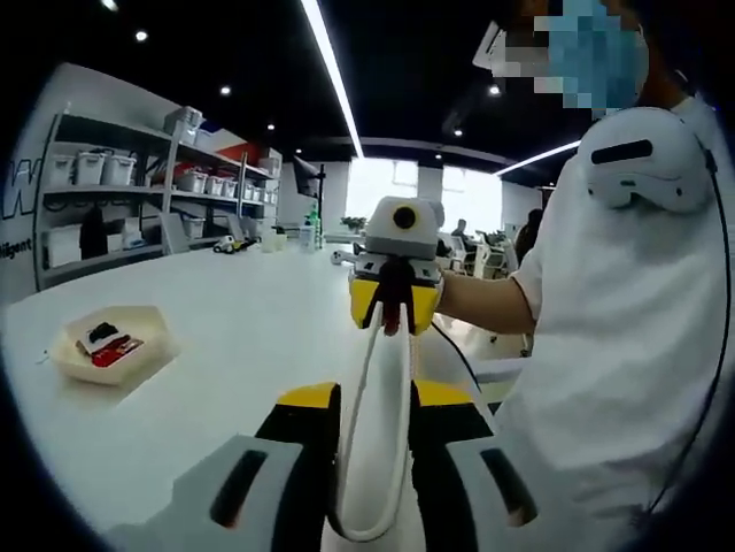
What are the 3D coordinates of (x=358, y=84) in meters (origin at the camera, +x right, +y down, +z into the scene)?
(-0.197, -2.749, 2.710)

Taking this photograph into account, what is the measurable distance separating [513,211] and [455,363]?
662.9 centimetres

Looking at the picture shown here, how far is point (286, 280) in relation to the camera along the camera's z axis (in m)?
0.634

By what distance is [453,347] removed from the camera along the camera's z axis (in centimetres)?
32.2

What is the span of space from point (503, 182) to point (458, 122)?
2700 mm

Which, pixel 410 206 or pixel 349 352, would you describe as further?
pixel 349 352

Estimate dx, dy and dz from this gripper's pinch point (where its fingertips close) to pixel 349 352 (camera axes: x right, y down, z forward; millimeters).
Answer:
(-27, 49, 175)

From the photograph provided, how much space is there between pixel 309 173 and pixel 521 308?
214.2cm

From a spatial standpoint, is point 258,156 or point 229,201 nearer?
point 229,201

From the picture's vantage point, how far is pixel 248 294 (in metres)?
0.480

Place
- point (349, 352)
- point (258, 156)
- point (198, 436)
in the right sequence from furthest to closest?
point (258, 156), point (349, 352), point (198, 436)

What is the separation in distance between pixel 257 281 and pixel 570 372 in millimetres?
664

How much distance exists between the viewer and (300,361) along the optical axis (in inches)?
10.39

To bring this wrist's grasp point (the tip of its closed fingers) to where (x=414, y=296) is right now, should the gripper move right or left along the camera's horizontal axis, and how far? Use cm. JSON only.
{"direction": "right", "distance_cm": 3.3}

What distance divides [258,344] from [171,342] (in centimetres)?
13.6

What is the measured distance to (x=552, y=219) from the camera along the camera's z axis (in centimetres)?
23.8

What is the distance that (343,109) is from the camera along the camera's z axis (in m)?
2.835

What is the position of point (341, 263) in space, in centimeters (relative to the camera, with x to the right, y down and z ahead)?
(-12.1, -4.4, 95.0)

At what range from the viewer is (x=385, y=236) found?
24.9 centimetres

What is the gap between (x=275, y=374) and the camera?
231mm

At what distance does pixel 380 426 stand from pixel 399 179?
5.934m

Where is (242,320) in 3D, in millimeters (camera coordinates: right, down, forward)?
(-212, 74, 352)

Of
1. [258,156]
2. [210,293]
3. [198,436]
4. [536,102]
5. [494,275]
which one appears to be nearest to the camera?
[198,436]

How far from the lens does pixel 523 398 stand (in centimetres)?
19.2

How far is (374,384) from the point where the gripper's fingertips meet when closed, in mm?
127

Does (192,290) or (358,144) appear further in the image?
(358,144)

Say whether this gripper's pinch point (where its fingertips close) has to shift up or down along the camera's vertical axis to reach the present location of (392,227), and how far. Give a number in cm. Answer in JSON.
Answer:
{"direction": "up", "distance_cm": 10.0}
